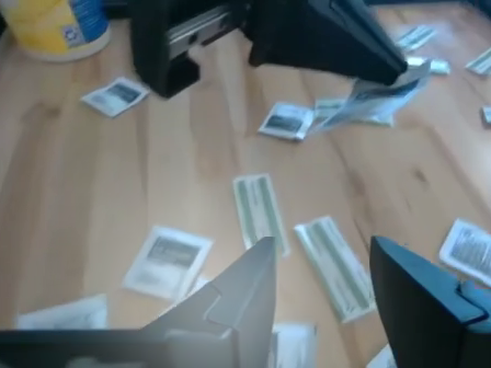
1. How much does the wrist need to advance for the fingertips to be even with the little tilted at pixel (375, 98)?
~3.9 inches
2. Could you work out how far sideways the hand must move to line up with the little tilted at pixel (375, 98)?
1.2 inches to the right
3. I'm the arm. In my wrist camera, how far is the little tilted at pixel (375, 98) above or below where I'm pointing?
1.5 inches up
